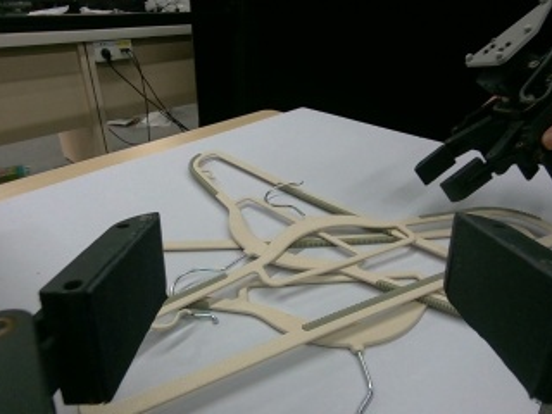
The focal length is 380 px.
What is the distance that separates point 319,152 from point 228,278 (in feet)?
0.981

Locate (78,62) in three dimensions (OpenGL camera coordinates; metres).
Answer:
(-0.793, 0.579, -1.493)

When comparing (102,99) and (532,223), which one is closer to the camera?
(532,223)

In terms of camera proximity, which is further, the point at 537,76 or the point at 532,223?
the point at 532,223

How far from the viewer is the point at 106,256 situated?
2.97 inches

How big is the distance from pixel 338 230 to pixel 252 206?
0.099 metres

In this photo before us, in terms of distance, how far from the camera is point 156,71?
1.716 metres

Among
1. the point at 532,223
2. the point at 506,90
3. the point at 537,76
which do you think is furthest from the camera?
the point at 532,223

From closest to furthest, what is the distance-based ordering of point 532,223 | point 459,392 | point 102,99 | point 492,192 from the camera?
1. point 459,392
2. point 532,223
3. point 492,192
4. point 102,99

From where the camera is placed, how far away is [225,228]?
1.228 ft

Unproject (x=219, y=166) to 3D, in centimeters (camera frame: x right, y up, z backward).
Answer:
(-7.6, 5.5, -50.5)

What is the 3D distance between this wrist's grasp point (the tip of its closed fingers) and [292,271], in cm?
21.2

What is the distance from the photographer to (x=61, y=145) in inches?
80.67

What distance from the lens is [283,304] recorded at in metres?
0.286

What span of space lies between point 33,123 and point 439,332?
1.686m

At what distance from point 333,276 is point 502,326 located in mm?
236

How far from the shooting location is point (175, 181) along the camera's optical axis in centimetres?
46.1

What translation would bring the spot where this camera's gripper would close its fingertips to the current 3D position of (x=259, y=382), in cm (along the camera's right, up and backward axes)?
(-2.0, -10.0, -11.6)

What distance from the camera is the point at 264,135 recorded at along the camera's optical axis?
1.995 feet

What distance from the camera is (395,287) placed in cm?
29.7

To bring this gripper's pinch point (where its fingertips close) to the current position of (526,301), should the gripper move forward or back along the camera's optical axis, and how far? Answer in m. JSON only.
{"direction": "back", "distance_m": 0.042}

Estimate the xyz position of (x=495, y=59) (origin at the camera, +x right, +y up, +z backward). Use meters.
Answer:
(0.197, 0.133, -0.334)

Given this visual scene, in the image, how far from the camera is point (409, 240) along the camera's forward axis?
1.160 feet

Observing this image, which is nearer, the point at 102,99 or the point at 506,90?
the point at 506,90

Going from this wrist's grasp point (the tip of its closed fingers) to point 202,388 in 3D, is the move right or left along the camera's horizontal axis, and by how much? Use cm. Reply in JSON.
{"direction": "left", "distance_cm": 5.4}

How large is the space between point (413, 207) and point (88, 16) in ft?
3.613

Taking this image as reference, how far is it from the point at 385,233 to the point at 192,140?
39.2cm
